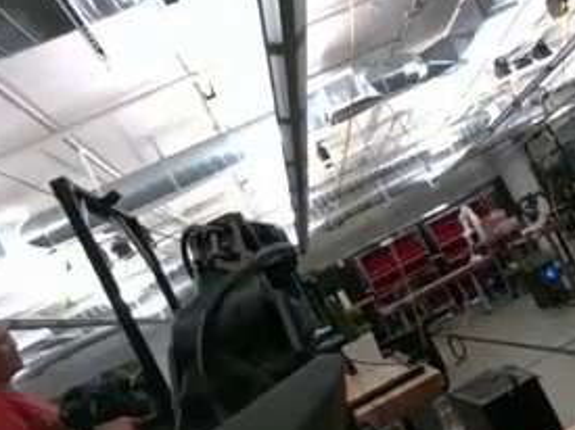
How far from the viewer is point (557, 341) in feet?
14.748

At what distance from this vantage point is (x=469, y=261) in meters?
5.335

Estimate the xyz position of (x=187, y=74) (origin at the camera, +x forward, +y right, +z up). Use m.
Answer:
(4.496, -0.590, 0.871)

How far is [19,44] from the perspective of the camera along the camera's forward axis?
305.8 cm

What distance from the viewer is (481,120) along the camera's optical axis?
5.472 metres

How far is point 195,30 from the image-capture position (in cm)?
397.2

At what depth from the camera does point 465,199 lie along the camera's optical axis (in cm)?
555.2

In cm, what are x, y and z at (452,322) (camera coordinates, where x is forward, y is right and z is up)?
(543.2, 137.0, -89.0)

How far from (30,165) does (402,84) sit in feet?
9.079

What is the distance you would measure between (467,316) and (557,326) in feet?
2.790

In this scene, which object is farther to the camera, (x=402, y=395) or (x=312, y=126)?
(x=312, y=126)

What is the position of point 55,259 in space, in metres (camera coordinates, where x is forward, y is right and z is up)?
(5.345, -1.646, -0.344)

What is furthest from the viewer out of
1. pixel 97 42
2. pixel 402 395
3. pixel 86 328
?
pixel 86 328

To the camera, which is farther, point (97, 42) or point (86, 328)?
point (86, 328)

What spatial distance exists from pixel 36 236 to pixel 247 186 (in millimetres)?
1544

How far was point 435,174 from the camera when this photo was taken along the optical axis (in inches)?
218.90

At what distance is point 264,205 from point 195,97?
1076 millimetres

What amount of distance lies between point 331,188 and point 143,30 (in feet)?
7.290

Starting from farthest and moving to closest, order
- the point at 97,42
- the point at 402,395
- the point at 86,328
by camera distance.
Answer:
the point at 86,328
the point at 97,42
the point at 402,395

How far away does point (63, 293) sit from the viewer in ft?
17.481

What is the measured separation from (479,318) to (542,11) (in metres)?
2.590

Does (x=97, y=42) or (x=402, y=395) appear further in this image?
(x=97, y=42)

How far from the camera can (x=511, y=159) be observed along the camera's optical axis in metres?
5.484
